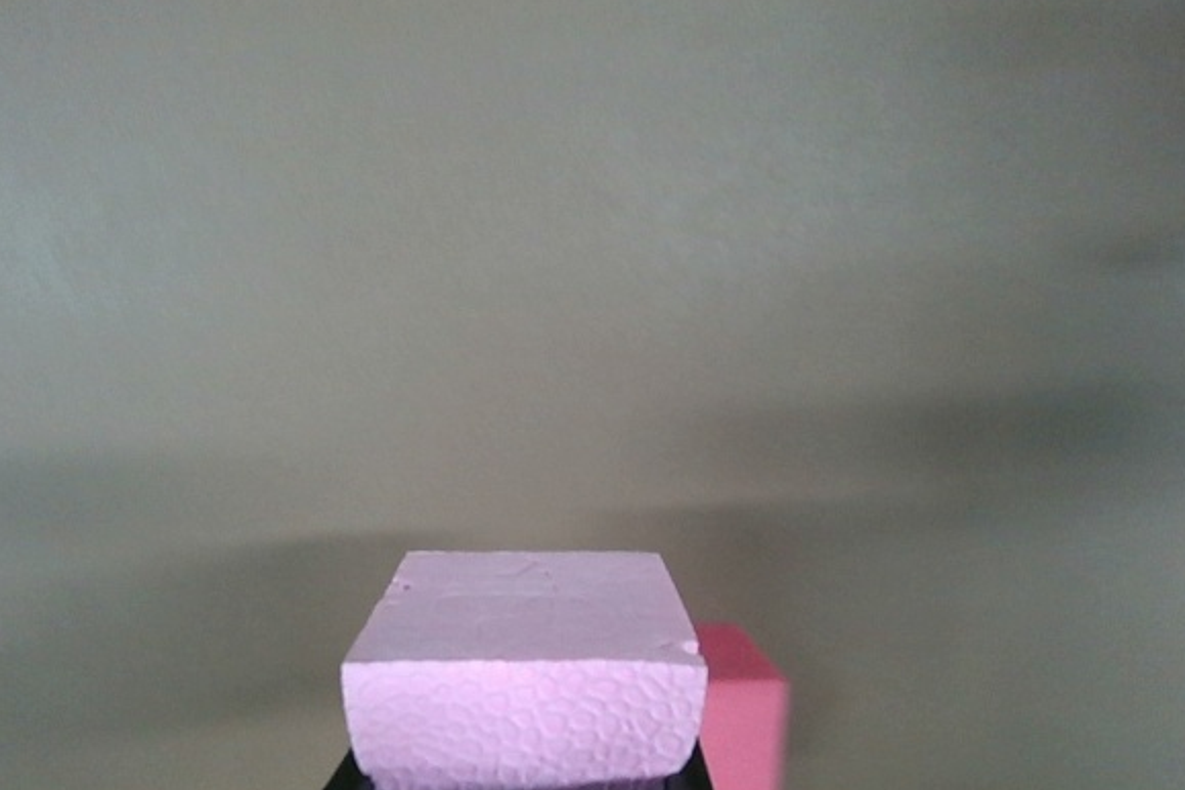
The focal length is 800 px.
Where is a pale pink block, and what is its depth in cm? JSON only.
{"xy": [502, 670], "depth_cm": 13.2}
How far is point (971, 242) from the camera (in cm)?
32.7
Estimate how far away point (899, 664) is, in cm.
36.5
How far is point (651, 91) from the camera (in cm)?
30.0
